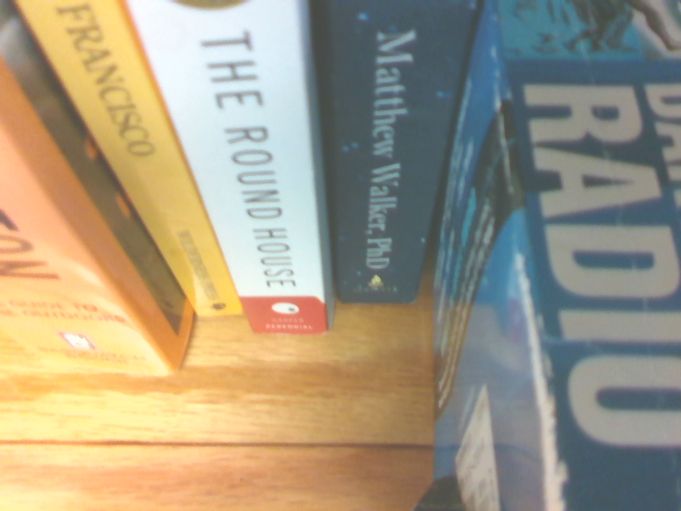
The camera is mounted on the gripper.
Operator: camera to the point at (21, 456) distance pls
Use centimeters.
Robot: 15.3 cm
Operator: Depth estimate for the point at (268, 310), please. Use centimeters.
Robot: 16.0 cm
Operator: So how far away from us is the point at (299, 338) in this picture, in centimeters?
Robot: 17.3 cm
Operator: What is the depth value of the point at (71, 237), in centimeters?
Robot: 10.6 cm
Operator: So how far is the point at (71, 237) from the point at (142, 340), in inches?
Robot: 1.7 in
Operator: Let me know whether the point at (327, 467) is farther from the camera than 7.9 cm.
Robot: Yes
